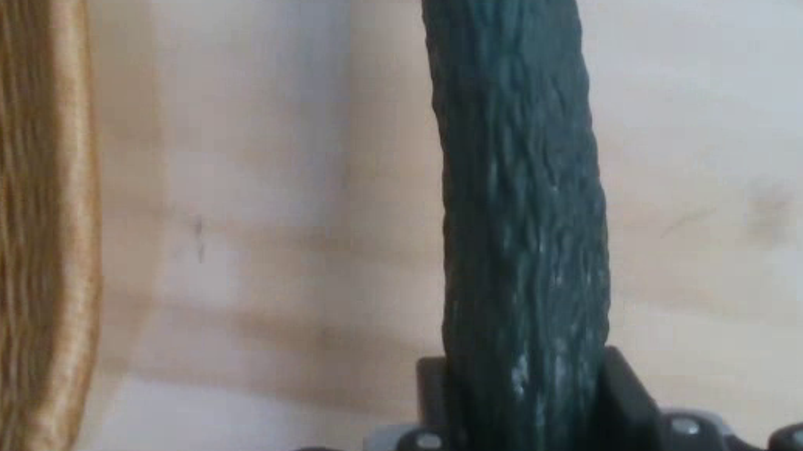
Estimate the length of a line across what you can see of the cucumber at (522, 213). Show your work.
Real size: about 2.8 cm
Opposite edges: (445, 219), (604, 207)
Size in pixels = sqrt((604 - 445)^2 + (219 - 207)^2) = 159 px
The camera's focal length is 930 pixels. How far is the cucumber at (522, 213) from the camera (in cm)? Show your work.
Distance from the camera = focal length * real size / size in pixels = 930 * 2.8 / 159 = 16.4 cm
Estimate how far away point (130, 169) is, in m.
0.291
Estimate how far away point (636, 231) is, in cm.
29.8
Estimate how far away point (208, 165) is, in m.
0.294
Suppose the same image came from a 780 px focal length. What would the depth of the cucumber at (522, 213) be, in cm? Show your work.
Distance from the camera = focal length * real size / size in pixels = 780 * 2.8 / 159 = 13.7 cm
